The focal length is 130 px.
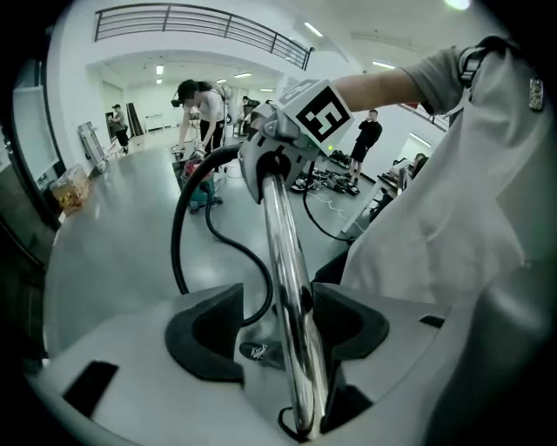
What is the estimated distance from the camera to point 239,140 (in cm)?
342.7

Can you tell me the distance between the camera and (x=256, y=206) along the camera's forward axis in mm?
1475

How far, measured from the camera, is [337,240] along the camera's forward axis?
4.465ft

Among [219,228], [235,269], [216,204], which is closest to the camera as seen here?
[235,269]

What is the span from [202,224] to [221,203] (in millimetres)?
347

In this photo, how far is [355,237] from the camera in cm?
146.5

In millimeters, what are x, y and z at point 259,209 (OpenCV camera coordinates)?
(-204, -117, 1455)

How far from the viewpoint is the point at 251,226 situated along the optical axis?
1.252m

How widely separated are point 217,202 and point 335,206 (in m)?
1.620

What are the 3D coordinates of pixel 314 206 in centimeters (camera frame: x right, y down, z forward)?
(49.7, -19.0, 175.0)

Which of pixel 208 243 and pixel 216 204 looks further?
pixel 216 204

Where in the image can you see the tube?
[288,261]

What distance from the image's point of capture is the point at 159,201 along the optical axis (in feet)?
3.968

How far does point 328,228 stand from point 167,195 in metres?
1.975

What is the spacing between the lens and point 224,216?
50.10 inches

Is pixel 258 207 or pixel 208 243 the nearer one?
pixel 208 243

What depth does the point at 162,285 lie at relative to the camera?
27.12 inches

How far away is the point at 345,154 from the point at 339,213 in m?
2.913
